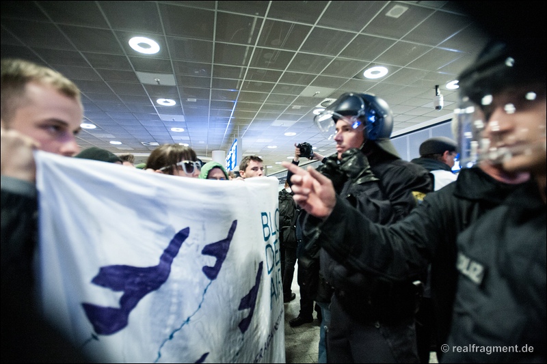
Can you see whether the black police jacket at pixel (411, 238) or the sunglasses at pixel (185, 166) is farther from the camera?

Out of the black police jacket at pixel (411, 238) and the sunglasses at pixel (185, 166), the one further from the camera is the sunglasses.

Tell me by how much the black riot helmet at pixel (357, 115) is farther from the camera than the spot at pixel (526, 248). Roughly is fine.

Taking the spot at pixel (526, 248) as the reference, the black riot helmet at pixel (357, 115) is farther away by 0.54 meters.

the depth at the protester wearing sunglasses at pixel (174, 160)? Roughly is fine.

The protester wearing sunglasses at pixel (174, 160) sits 1.21 meters from the camera.

